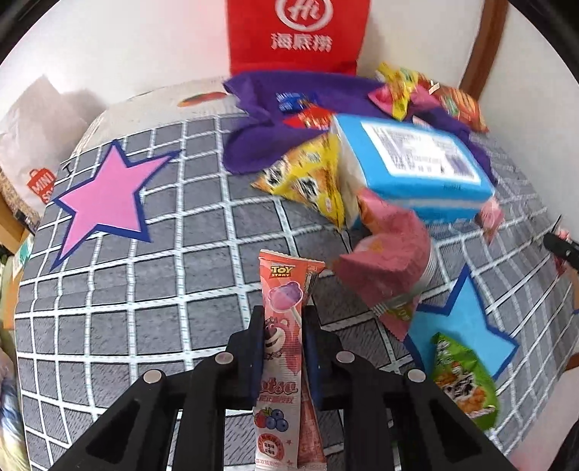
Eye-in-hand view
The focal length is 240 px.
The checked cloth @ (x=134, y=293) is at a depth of 14.0 cm.
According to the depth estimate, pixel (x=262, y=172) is 21.7 cm from the camera.
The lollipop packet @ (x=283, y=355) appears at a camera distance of 9.0 cm.
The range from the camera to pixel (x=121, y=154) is 22.7 cm.
